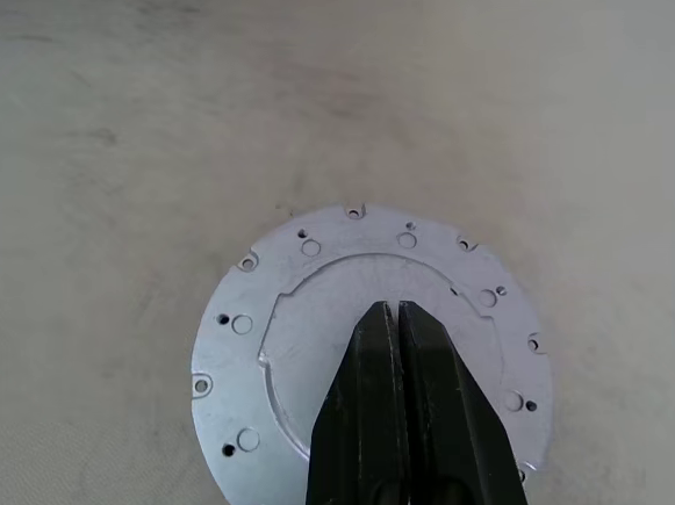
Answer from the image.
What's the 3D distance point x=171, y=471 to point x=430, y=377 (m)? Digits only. 0.089
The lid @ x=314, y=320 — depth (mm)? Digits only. 104
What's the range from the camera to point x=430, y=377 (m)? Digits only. 0.071
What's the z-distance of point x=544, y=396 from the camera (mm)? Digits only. 106
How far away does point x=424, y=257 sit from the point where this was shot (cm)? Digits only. 11.5
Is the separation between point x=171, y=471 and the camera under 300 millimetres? Yes.
